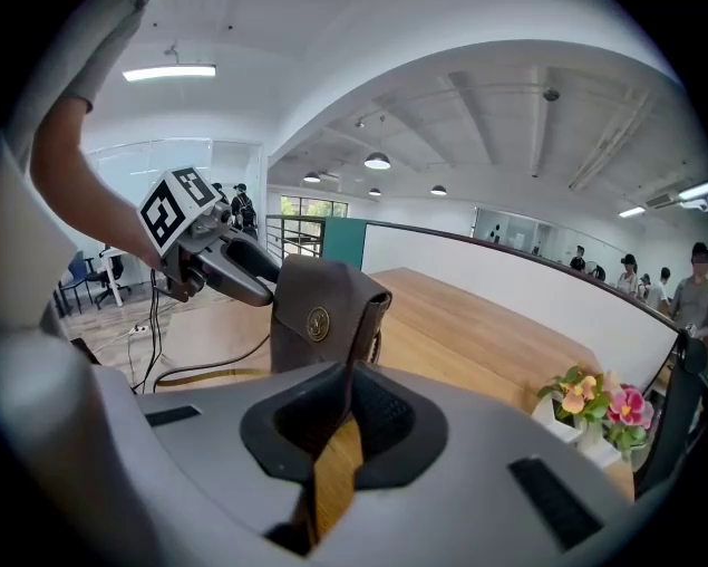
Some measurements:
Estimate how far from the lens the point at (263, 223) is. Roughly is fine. I'd estimate 3.13 metres.
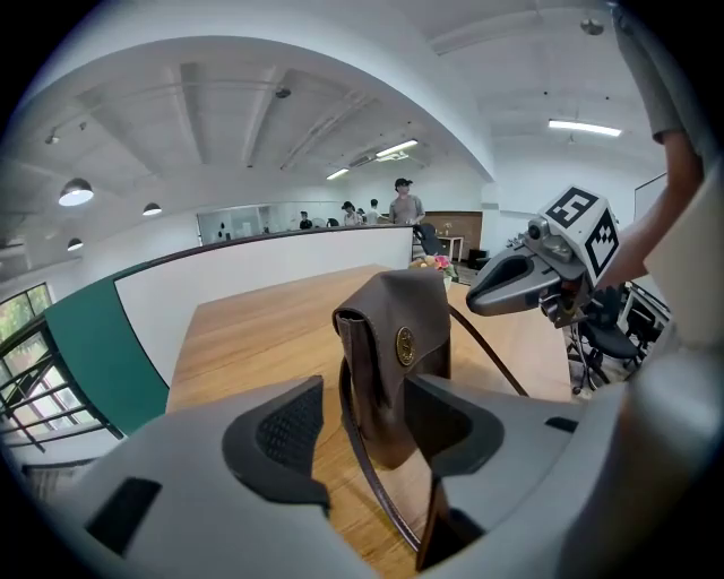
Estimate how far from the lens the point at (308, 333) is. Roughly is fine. I'd estimate 0.42 metres.
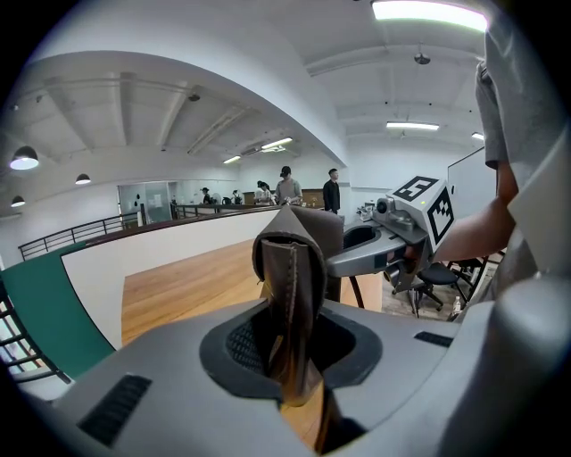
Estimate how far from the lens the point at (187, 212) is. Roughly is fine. I'd estimate 4.08 metres.
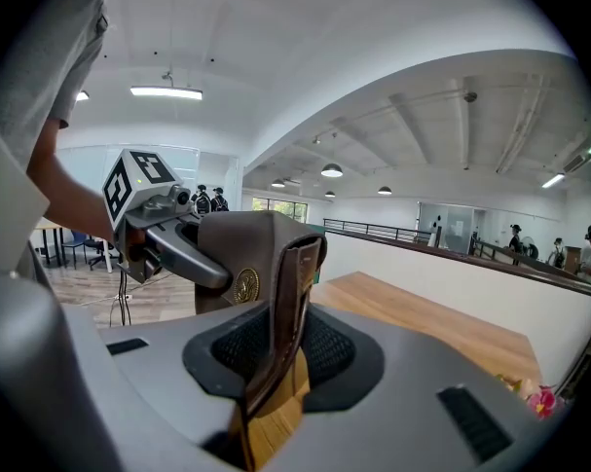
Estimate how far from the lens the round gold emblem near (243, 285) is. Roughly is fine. I'd estimate 0.13 metres.
